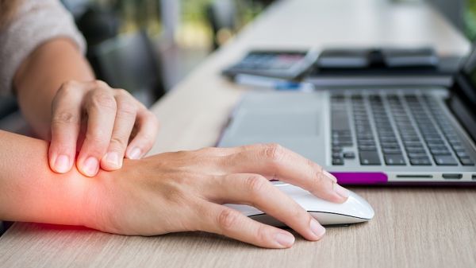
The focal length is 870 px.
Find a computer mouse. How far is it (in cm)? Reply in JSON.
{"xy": [315, 208], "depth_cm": 62.8}
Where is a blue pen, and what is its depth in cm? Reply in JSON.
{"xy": [271, 83], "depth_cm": 105.3}
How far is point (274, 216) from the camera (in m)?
0.620
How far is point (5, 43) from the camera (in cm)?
94.3
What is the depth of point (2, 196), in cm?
64.2
